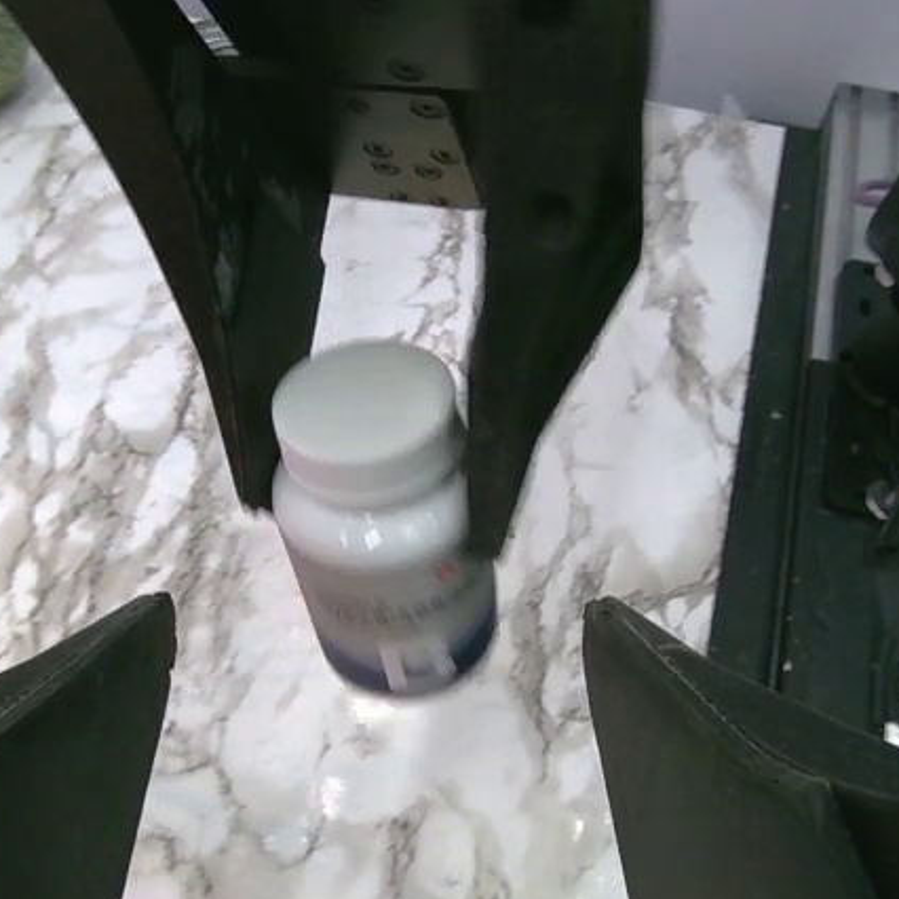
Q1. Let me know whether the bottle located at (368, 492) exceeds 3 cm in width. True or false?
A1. true

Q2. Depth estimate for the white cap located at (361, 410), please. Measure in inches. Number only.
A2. 6.9

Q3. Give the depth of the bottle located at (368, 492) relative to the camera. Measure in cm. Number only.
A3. 16.9

